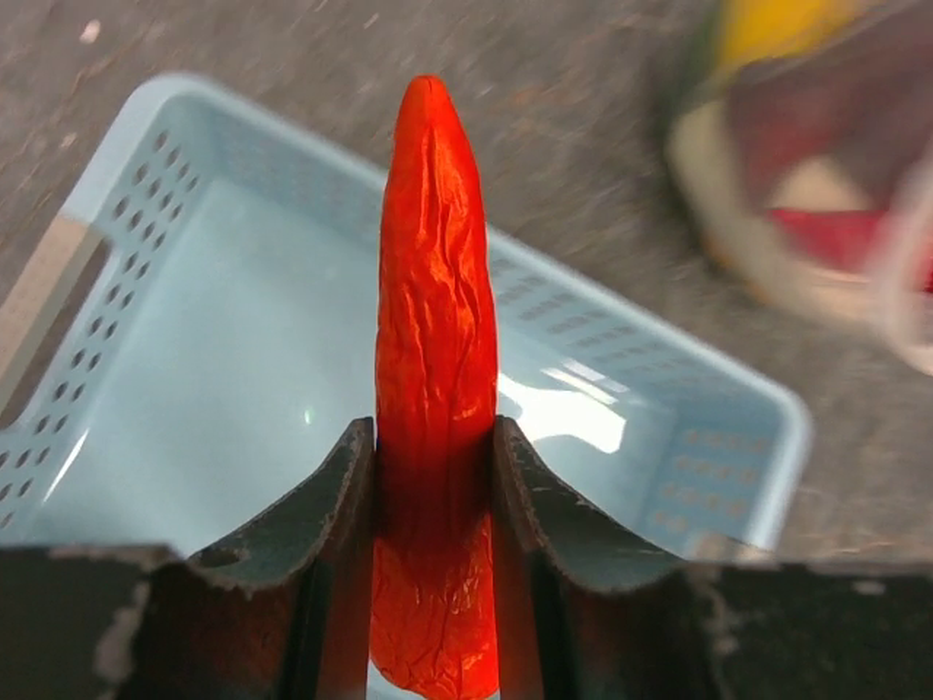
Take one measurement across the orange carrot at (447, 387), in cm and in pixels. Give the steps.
True size ~ 2.3 cm
Opposite edges: (376, 387), (494, 387)
Size in the image = 494 - 376 = 118 px
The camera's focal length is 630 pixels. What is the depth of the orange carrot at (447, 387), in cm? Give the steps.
Depth = focal length * true size / size in the image = 630 * 2.3 / 118 = 12.3 cm
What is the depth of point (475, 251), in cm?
12.1
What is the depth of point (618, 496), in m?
0.328
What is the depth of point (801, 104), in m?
0.271
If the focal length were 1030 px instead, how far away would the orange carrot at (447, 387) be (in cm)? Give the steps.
Depth = focal length * true size / size in the image = 1030 * 2.3 / 118 = 20.1 cm
